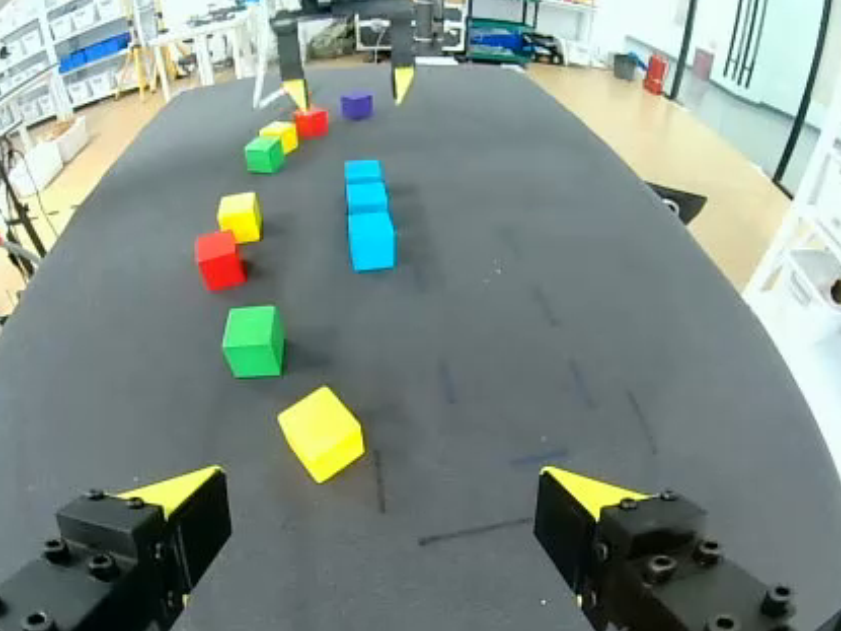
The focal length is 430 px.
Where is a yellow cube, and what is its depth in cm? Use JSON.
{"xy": [325, 435], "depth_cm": 19.1}
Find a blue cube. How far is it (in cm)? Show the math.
Position in the image: (369, 228)
Edge pixels: (369, 214), (374, 269)
Apparent span = sqrt((374 - 369)^2 + (269 - 214)^2) = 55 px
Physical span ≈ 4.0 cm
Distance from the camera = focal length * physical span / apparent span = 430 * 4.0 / 55 = 31.3 cm
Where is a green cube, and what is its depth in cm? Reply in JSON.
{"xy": [252, 337], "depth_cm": 23.1}
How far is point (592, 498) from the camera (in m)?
0.08
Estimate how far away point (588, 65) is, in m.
3.71
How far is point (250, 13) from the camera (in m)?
1.92
